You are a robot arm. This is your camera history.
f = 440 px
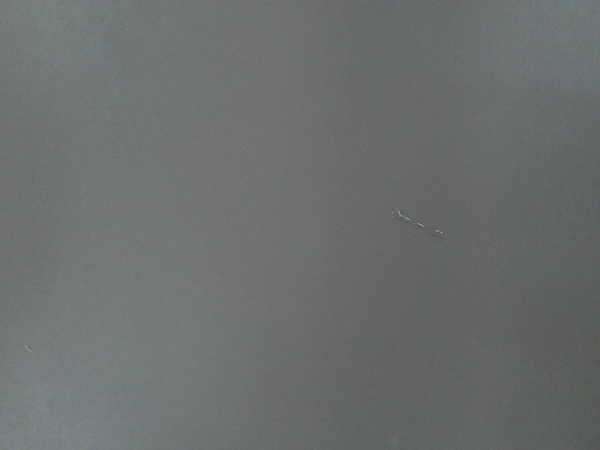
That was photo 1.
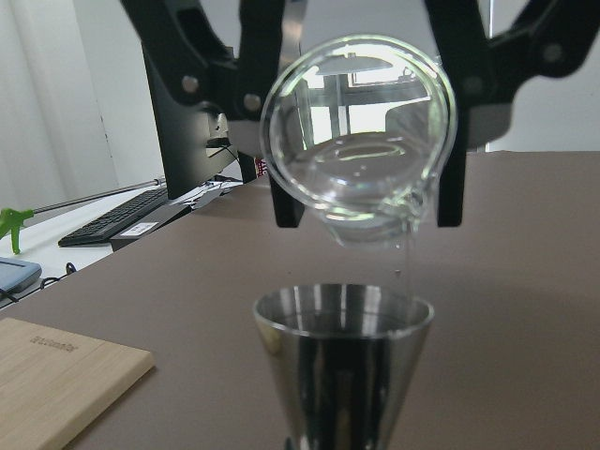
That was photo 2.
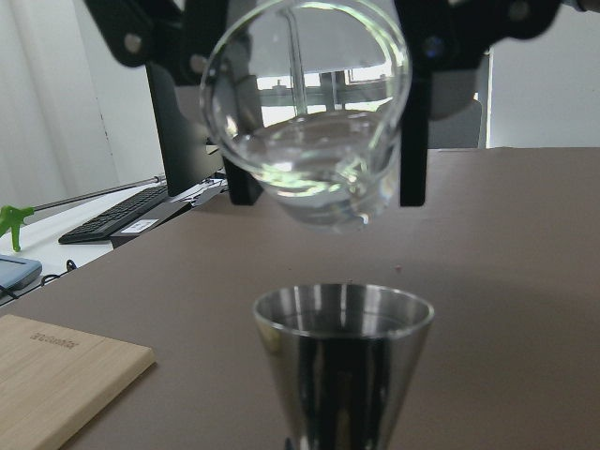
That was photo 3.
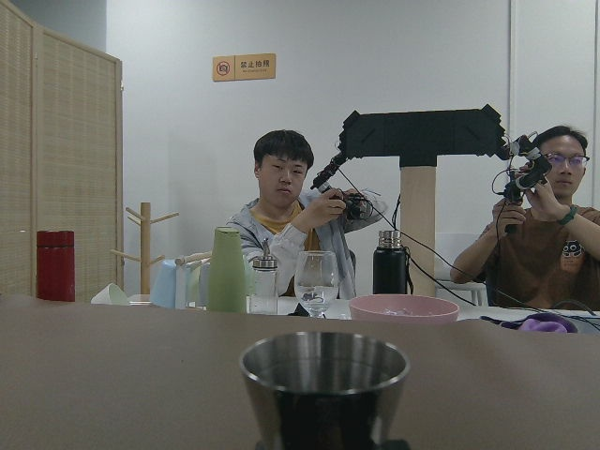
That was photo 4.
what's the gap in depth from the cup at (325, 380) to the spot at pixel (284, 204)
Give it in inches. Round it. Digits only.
49
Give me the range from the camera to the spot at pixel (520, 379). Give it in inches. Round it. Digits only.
16
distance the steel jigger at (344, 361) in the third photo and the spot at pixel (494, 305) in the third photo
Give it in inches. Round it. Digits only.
17
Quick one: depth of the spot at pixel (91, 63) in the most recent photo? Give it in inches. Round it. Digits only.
70
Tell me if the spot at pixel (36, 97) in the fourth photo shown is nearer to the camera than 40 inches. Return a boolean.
False
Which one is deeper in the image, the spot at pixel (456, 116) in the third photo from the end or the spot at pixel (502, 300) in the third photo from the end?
spot at pixel (502, 300) in the third photo from the end
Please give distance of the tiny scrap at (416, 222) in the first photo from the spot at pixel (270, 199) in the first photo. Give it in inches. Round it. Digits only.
5
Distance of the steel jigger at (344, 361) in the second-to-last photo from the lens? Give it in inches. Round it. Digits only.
4
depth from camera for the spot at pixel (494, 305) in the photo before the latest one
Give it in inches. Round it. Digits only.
19
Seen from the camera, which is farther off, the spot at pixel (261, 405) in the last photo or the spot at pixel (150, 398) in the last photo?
spot at pixel (150, 398) in the last photo
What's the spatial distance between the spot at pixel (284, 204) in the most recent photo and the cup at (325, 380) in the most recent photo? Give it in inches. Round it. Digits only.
49
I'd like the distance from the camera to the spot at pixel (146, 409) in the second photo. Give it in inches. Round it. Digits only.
15
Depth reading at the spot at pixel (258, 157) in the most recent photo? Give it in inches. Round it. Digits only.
57
